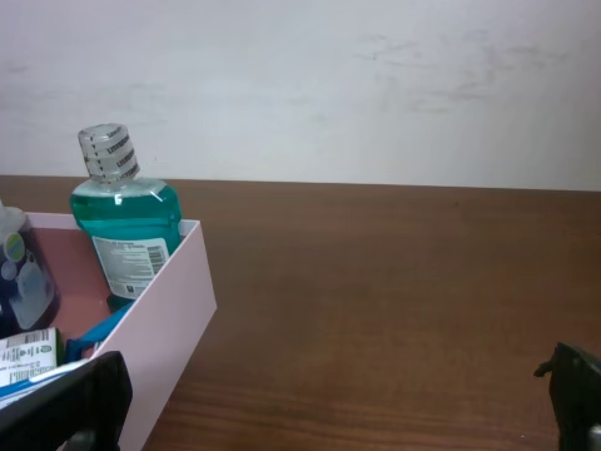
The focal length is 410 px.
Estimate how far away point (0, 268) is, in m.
0.301
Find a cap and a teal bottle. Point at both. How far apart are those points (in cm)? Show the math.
Cap: pixel (107, 145), depth ~ 26.7 cm
Teal bottle: pixel (125, 207), depth ~ 28.1 cm
Offset across the image ~ 4.0 cm
Depth offset = 28.1 - 26.7 = 1.4 cm
Total distance = sqrt(offset across the image**2 + depth offset**2) = sqrt(4.0**2 + 1.4**2) = 4.2 cm
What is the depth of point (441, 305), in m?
0.374
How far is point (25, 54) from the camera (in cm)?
59.4
